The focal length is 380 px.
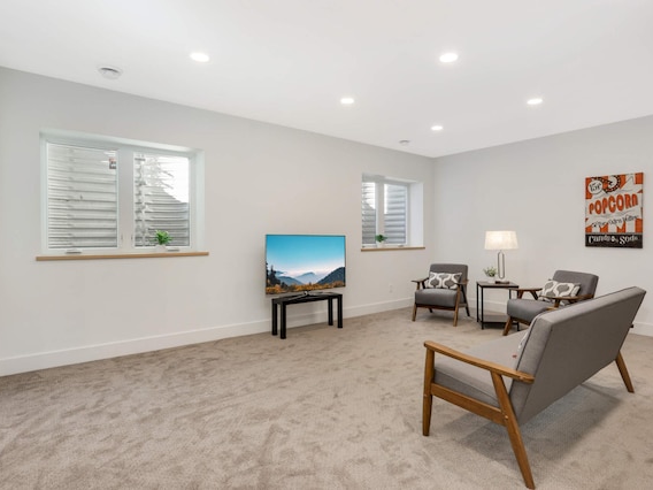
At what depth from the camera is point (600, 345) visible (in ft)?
7.60

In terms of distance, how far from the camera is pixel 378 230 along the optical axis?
6.28 meters

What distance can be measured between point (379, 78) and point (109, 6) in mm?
2070

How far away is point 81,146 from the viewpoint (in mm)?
3863

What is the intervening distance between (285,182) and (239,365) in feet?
7.81

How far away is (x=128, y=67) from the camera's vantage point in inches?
129

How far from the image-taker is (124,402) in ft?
9.23

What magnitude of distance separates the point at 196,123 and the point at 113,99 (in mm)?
794

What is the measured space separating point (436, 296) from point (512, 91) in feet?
8.87

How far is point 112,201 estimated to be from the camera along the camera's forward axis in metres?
4.02

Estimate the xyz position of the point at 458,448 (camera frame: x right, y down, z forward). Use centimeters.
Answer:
(75, 116, 213)

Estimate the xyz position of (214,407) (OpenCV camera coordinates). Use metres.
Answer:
(-0.78, 1.14, 2.69)

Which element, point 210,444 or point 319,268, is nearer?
point 210,444

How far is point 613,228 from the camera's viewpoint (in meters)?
4.66

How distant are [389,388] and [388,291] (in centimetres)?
316

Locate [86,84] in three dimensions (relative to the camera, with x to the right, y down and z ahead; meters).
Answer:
(-2.24, -1.50, 3.66)

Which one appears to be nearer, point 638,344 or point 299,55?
point 299,55

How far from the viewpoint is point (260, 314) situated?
15.6ft

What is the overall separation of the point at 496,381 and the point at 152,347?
3.42m

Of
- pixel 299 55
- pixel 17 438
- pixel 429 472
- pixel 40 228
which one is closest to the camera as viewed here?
pixel 429 472

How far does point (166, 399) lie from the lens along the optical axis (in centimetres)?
284

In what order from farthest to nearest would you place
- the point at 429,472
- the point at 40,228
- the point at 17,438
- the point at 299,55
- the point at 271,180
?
the point at 271,180 > the point at 40,228 > the point at 299,55 > the point at 17,438 > the point at 429,472

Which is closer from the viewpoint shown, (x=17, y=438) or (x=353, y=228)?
(x=17, y=438)
